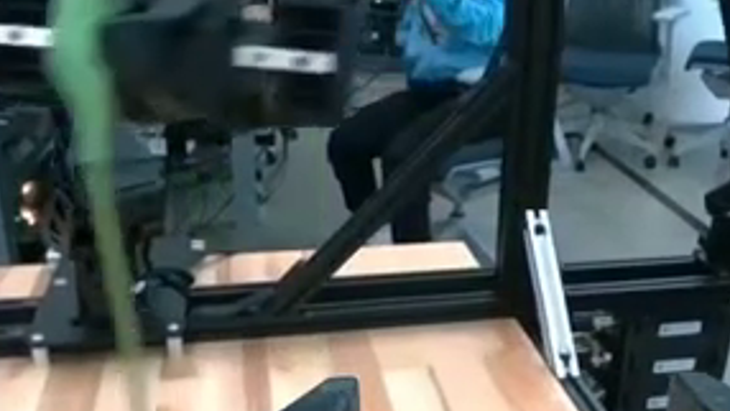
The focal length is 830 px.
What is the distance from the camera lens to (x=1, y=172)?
198.0cm

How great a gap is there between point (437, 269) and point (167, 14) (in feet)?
1.740

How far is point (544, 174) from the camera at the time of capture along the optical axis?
0.730 m

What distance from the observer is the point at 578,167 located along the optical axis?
394.7 centimetres

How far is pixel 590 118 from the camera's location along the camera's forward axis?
422.3cm

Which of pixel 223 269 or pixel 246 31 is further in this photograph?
pixel 223 269

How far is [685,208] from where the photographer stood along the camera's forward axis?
11.305 ft

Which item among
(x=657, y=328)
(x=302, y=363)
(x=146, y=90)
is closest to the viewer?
(x=146, y=90)

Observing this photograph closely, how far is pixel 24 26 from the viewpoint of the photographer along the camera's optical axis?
433mm

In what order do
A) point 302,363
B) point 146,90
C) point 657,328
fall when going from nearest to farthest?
point 146,90
point 302,363
point 657,328

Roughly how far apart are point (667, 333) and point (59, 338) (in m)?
0.560

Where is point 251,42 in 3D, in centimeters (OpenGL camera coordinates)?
(-5.2, 7.6, -40.4)

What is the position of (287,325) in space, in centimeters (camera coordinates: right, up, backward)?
(-6.7, -10.8, -74.0)

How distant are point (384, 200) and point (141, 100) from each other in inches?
14.27

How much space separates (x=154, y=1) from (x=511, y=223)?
43.7cm

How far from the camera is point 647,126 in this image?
13.275ft

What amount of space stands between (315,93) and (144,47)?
8.1cm

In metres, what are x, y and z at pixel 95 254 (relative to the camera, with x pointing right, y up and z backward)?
(-0.221, -0.042, -0.708)

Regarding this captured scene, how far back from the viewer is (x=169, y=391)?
25.99 inches

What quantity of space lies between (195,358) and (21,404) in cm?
13.5

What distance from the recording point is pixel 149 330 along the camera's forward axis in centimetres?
72.2

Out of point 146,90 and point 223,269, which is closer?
point 146,90
